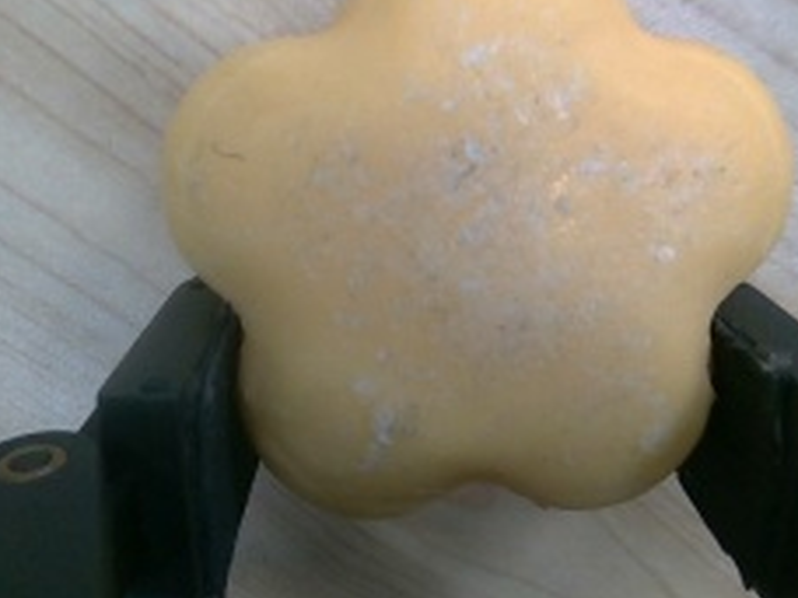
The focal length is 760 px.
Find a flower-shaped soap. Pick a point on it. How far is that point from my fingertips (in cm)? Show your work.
Where the fingertips would meet: at (475, 341), depth ≈ 11.2 cm
Flower-shaped soap: at (481, 173), depth ≈ 6.7 cm
Forward = object depth − fingertip depth = 6.7 − 11.2 = -4.5 cm
Right of the fingertips ≈ -0.3 cm
Down from the fingertips ≈ -1.7 cm
Straight-line distance = √(forward² + right² + down²) = √((-4.5)² + (-0.3)² + (-1.7)²) = 4.8 cm
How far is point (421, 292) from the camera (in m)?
0.070
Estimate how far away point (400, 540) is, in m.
0.118
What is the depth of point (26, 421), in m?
0.108
